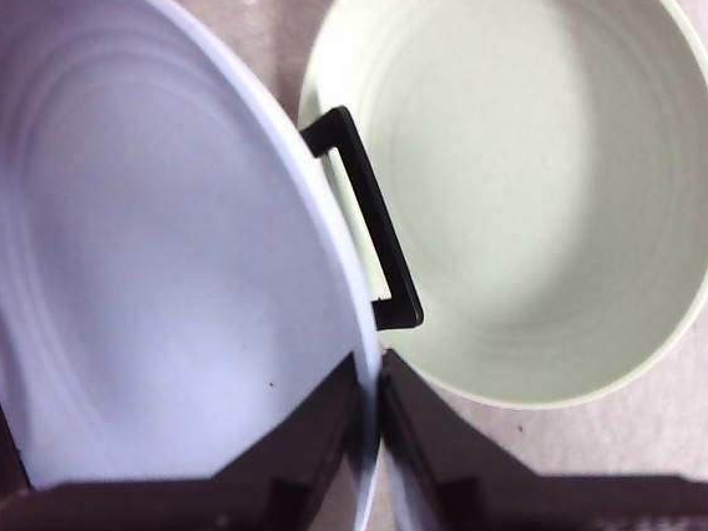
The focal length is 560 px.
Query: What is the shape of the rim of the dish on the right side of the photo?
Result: The rim of the dish on the right is round.
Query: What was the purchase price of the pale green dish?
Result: The price of the pale green dish cannot be determined from the photo.
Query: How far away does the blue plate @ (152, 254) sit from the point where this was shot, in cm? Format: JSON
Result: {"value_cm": 17.5}
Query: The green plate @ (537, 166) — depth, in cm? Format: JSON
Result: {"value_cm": 23.6}
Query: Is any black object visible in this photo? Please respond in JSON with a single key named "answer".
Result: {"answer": "yes"}
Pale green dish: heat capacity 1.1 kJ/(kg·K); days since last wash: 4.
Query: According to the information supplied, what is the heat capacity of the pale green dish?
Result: 1.1 kJ/(kg·K)
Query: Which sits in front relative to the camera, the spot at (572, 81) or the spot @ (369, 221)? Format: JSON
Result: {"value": "spot at (572, 81)"}
